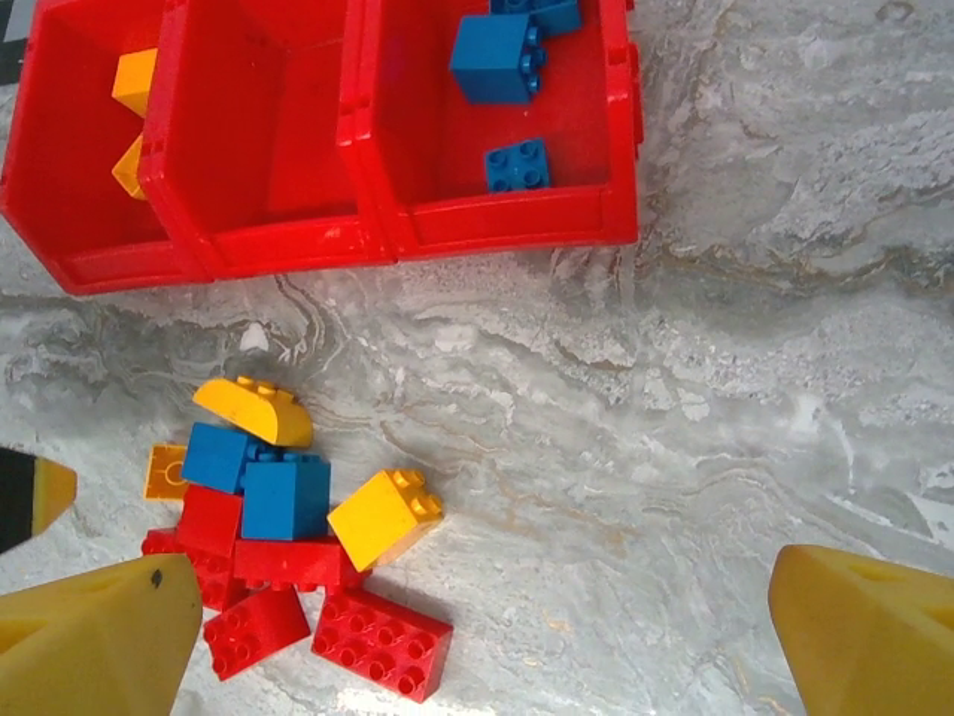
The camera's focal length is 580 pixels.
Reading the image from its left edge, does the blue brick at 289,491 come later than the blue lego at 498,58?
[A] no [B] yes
[A] no
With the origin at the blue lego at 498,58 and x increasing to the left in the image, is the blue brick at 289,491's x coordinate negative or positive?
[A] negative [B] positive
[B] positive
